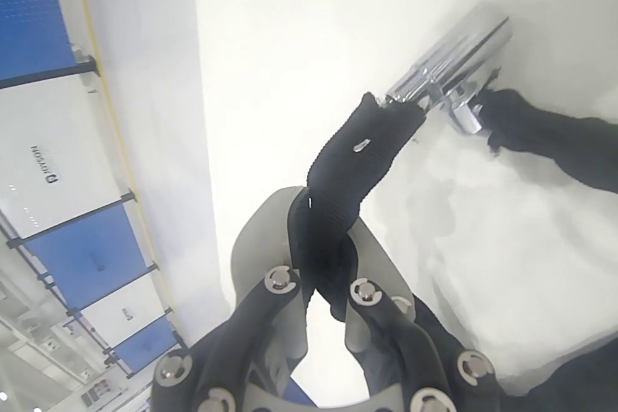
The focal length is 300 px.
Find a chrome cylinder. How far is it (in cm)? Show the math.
Location: (457, 67)
Edges: (435, 109), (481, 5)
Size in pixels = √((481 − 435)² + (109 − 5)²) = 114 px
True size ≈ 4.6 cm
Depth = focal length × true size ÷ size in pixels = 300 × 4.6 ÷ 114 = 12.1 cm
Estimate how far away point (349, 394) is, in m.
0.37
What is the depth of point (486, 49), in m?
0.11
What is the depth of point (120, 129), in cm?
266.4
